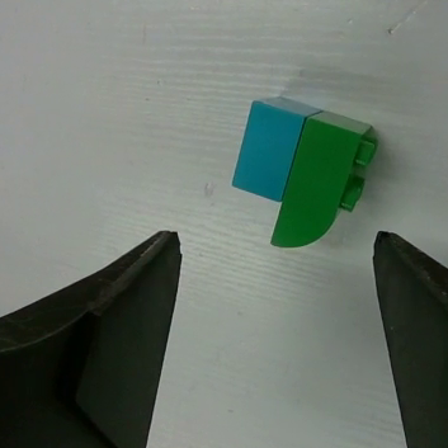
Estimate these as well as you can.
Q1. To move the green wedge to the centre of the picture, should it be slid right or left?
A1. Left

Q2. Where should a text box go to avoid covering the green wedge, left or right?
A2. Left

